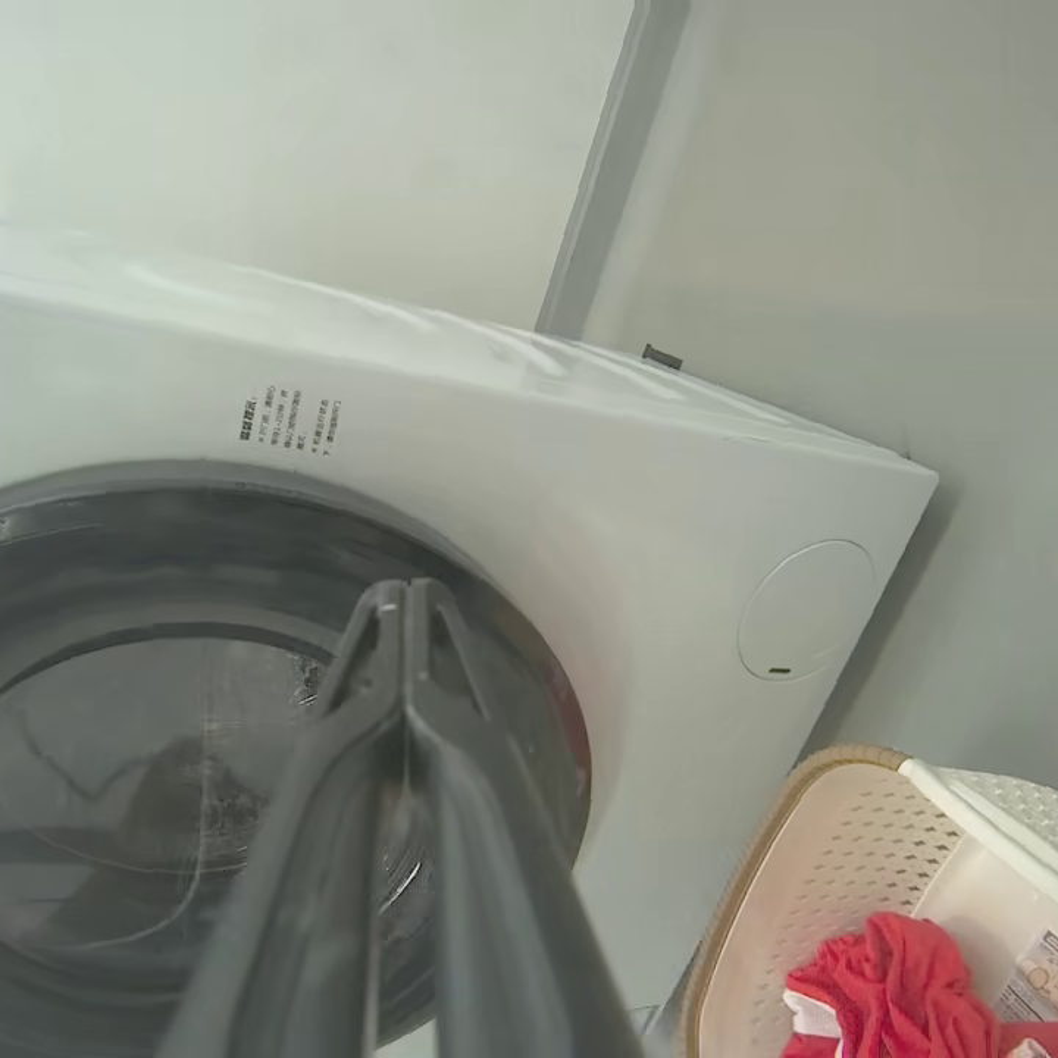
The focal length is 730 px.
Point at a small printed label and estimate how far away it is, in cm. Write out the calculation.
Location: (288, 420)
Edge pixels: (241, 410), (339, 427)
Span in pixels = sqrt((339 - 241)^2 + (427 - 410)^2) = 99 px
Actual span: about 5.0 cm
Distance from the camera = focal length * actual span / span in pixels = 730 * 5.0 / 99 = 36.9 cm
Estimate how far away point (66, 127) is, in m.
0.799
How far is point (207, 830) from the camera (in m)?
0.514
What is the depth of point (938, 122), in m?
0.559
